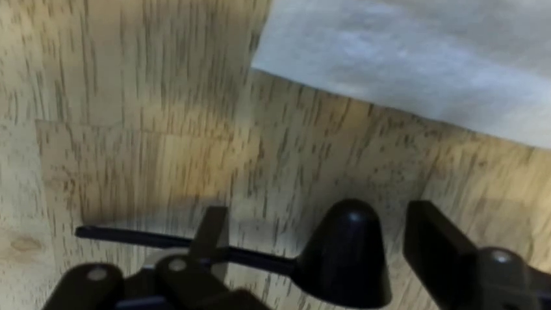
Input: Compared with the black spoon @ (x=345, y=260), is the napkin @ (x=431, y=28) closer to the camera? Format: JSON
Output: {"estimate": true}
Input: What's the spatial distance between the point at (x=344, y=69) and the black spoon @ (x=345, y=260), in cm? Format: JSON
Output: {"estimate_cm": 6.3}
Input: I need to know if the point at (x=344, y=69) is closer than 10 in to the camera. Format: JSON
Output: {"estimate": true}
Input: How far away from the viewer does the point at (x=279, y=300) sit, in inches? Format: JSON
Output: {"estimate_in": 7.7}
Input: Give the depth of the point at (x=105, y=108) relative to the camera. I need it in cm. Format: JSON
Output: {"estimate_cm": 14.5}
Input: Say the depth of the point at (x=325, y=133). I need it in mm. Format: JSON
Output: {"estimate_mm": 155}
